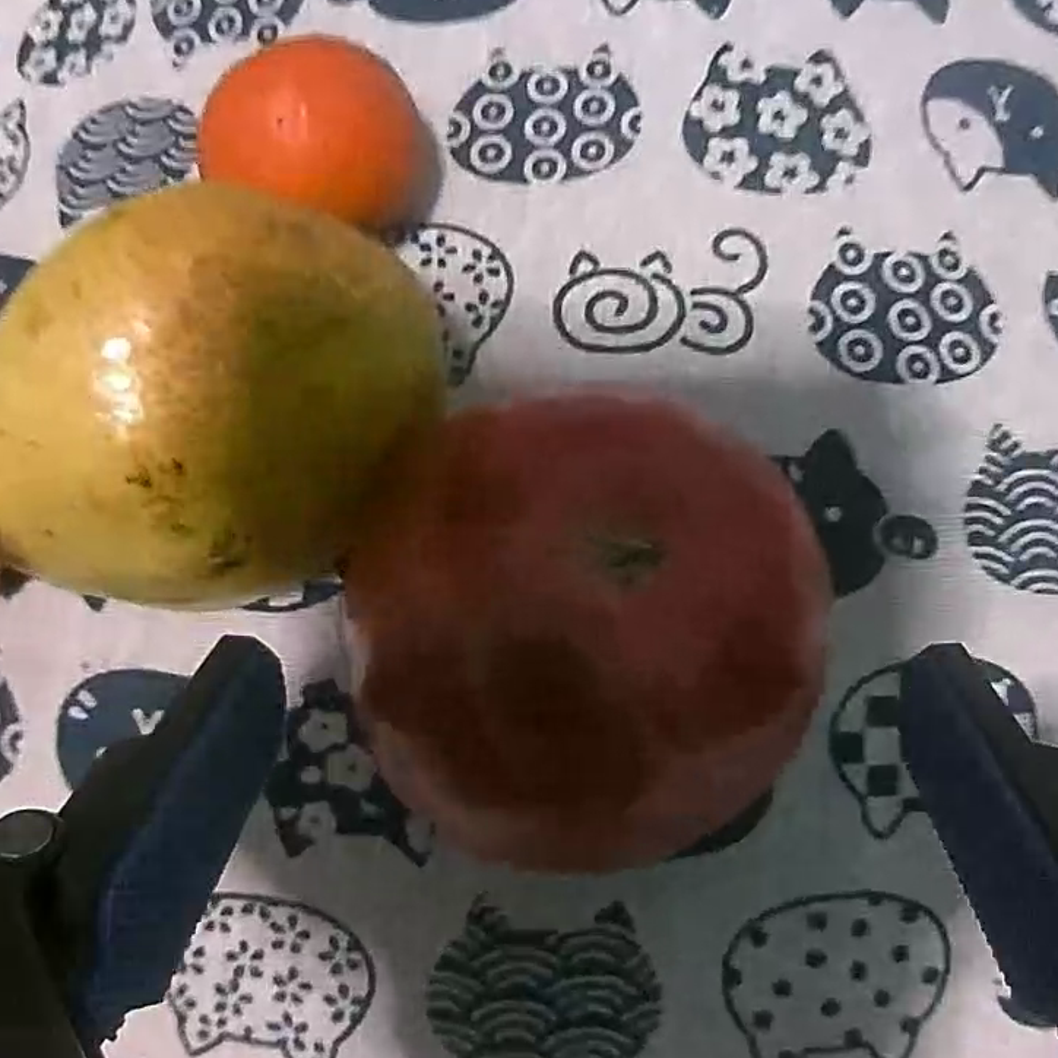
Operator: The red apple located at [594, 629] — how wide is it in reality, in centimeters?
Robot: Around 6.2 centimeters across.
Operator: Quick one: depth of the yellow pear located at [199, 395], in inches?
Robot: Roughly 4.4 inches.
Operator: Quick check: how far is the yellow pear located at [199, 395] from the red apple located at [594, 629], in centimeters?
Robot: Estimated: 5.9 centimeters.
